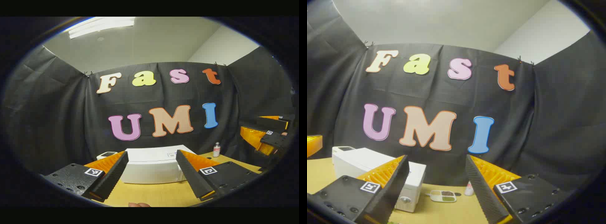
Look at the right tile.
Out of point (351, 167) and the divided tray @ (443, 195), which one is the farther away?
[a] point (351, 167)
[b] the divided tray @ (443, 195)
b
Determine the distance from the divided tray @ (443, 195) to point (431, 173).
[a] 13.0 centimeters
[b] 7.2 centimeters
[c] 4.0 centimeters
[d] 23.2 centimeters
d
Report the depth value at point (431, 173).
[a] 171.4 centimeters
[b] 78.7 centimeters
b
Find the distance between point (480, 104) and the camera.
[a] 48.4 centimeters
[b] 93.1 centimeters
b
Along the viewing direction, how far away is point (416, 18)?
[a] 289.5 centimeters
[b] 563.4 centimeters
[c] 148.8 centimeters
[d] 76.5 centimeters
c
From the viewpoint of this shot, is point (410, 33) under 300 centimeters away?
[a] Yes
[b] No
a
